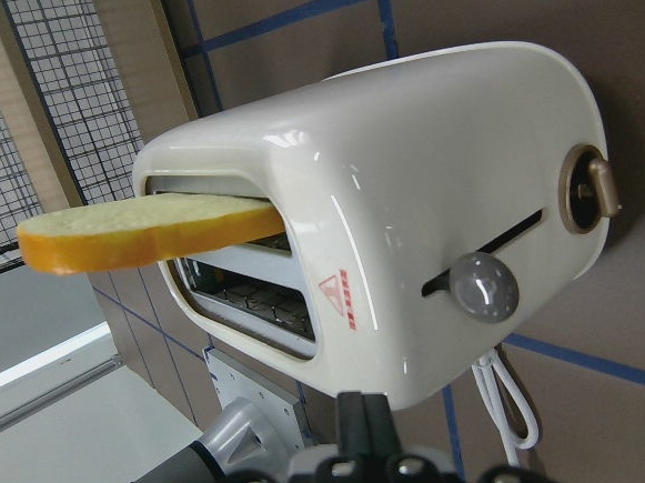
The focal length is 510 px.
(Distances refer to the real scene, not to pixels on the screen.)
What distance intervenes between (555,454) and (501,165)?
0.862ft

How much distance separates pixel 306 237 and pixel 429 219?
45 millimetres

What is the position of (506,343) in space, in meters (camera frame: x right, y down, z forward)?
(0.128, 0.071, 0.355)

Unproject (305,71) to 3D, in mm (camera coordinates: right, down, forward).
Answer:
(-13, -133, 401)

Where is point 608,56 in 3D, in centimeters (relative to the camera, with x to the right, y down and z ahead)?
(13.3, -8.6, 23.5)

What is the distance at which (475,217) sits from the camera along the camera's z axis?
186 mm

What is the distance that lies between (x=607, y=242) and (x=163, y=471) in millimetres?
625

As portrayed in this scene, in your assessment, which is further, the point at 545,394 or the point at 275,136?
the point at 545,394

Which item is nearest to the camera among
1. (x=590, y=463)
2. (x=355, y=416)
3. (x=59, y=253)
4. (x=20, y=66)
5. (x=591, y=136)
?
(x=355, y=416)

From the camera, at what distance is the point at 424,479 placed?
0.108m

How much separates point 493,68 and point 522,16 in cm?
6.0

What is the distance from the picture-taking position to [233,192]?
227 millimetres

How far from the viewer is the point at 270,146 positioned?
0.614ft

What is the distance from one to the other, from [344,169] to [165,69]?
44.0 cm

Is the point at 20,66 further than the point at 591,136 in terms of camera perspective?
Yes

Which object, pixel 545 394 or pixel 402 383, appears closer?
pixel 402 383

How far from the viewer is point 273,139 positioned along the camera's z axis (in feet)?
0.613

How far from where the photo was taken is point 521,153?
0.204 m

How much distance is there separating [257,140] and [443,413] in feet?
1.101

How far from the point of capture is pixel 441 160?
0.599ft

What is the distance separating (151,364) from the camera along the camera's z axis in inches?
49.52

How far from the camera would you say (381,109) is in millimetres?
187

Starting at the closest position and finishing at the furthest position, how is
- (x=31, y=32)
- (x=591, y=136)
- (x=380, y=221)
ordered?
(x=380, y=221) < (x=591, y=136) < (x=31, y=32)
